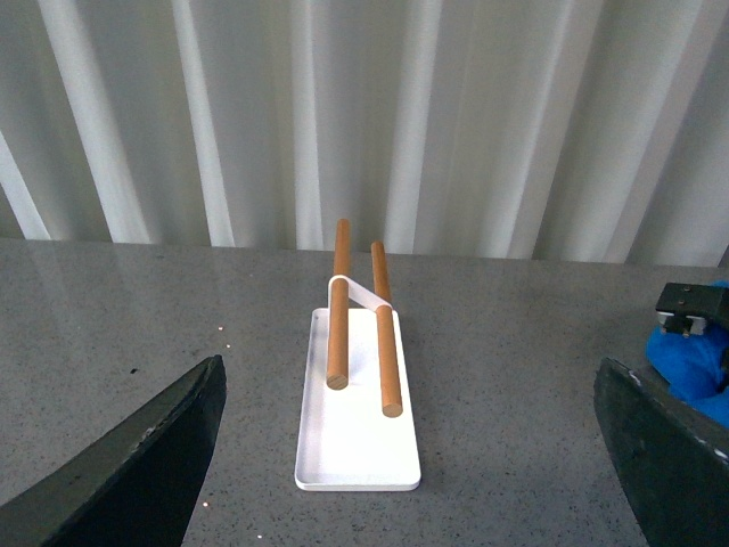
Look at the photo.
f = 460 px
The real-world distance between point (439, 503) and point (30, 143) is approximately 28.1 in.
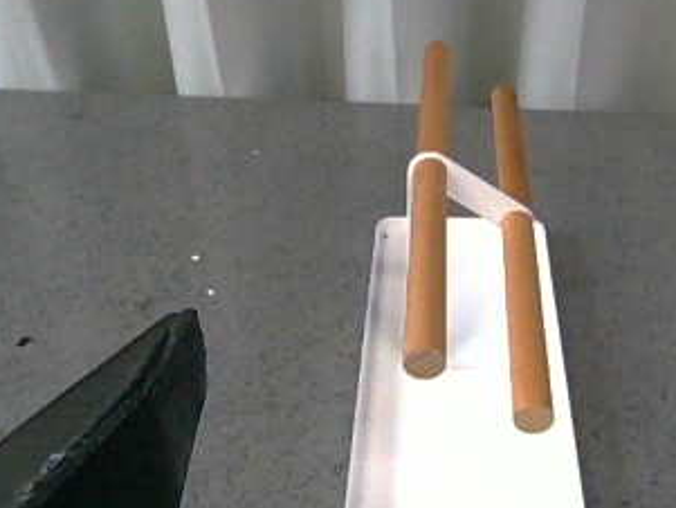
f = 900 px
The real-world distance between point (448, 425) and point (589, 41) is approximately 14.2 in.
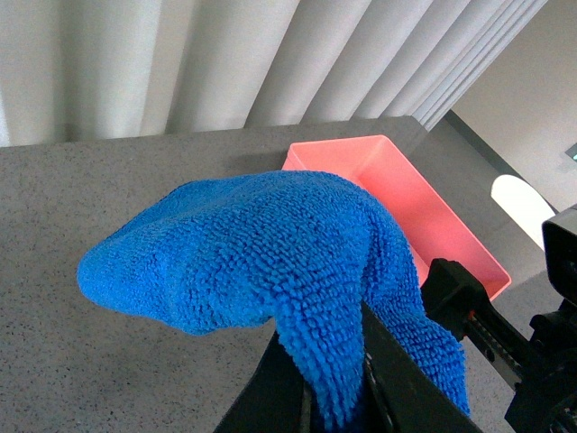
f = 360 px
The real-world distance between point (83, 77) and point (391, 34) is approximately 21.6 in.
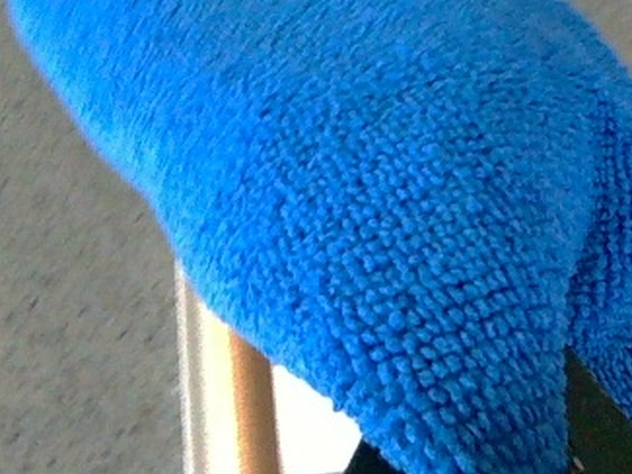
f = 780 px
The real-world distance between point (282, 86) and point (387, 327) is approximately 1.6 in.
